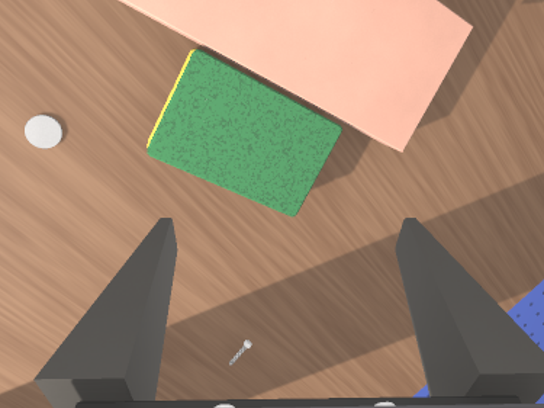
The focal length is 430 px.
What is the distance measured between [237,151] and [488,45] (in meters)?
0.189

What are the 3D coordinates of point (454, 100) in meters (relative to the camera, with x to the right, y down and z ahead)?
(0.127, -0.071, 0.295)

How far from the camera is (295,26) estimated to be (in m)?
0.226

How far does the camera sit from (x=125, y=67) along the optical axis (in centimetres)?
23.7

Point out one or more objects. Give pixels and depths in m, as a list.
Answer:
- sponge (241,134): 0.239 m
- bolt (245,346): 0.315 m
- box (289,5): 0.221 m
- coin (42,131): 0.236 m

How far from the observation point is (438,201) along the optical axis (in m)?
0.320

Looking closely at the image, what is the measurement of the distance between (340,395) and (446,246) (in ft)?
0.486

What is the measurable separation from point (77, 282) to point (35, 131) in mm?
96

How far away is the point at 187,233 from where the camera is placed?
0.280 meters

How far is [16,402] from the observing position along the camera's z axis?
292 mm

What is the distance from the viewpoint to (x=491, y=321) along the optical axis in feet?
0.355

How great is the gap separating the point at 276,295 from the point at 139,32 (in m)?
0.193

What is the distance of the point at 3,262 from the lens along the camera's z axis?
0.258 metres

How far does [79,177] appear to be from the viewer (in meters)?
0.252

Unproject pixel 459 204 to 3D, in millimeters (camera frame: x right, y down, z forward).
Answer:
(141, 0, 325)
